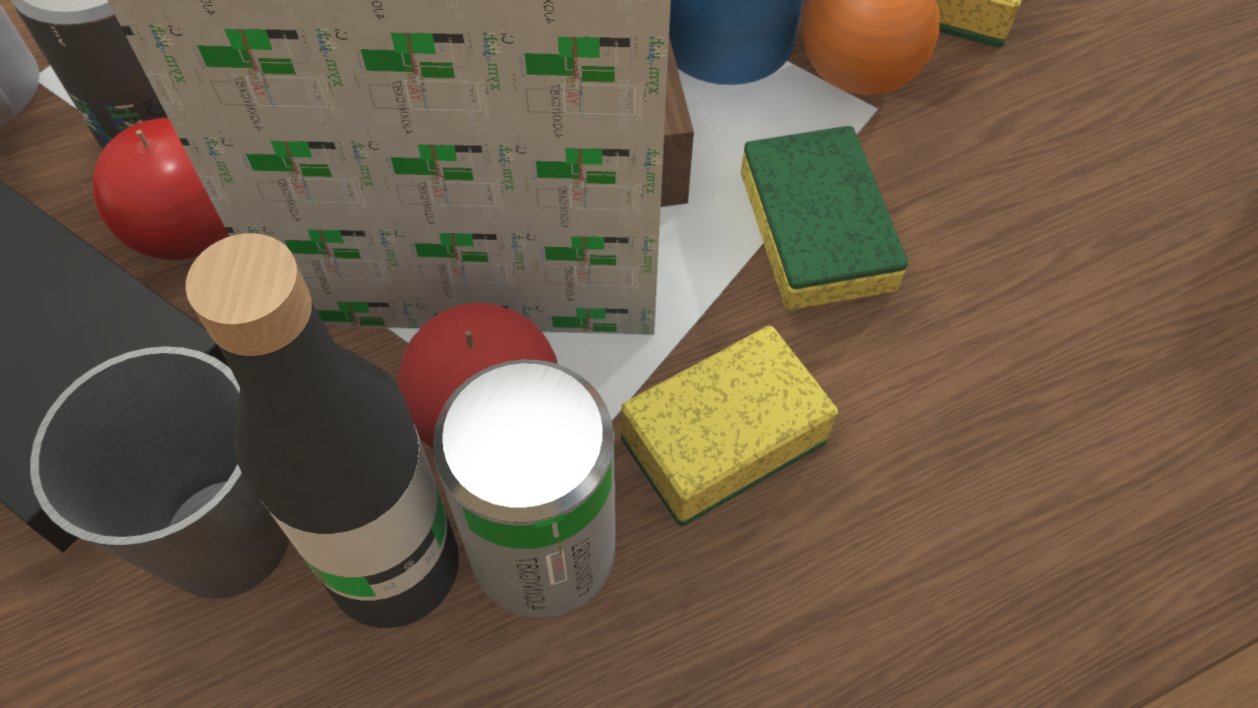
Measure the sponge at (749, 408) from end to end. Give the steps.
Actual span ≈ 9.0 cm
Opposite edges: (643, 470), (810, 374)
Span in the image = √((810 − 643)² + (470 − 374)²) = 193 px
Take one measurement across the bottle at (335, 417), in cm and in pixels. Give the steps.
Actual span ≈ 5.8 cm
Opposite edges: (248, 481), (392, 377)
Span in the image = √((392 − 248)² + (481 − 377)²) = 178 px
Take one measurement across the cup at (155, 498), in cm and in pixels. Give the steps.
Actual span ≈ 10.3 cm
Opposite edges: (110, 359), (186, 591)
Span in the image = √((186 − 110)² + (591 − 359)²) = 244 px
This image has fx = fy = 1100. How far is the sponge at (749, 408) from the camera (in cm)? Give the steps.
Distance from the camera = focal length × actual span / span in the image = 1100 × 9.0 / 193 = 51.3 cm
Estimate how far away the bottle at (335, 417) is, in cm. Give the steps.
Distance from the camera = focal length × actual span / span in the image = 1100 × 5.8 / 178 = 35.8 cm
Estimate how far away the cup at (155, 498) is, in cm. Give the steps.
Distance from the camera = focal length × actual span / span in the image = 1100 × 10.3 / 244 = 46.4 cm
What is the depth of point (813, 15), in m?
0.610
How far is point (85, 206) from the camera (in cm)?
60.3
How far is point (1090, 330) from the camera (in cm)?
56.6
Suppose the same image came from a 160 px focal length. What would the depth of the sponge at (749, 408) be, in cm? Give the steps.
Distance from the camera = focal length × actual span / span in the image = 160 × 9.0 / 193 = 7.5 cm
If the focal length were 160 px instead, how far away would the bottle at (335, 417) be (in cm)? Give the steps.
Distance from the camera = focal length × actual span / span in the image = 160 × 5.8 / 178 = 5.2 cm
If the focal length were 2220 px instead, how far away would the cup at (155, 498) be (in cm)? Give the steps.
Distance from the camera = focal length × actual span / span in the image = 2220 × 10.3 / 244 = 93.7 cm
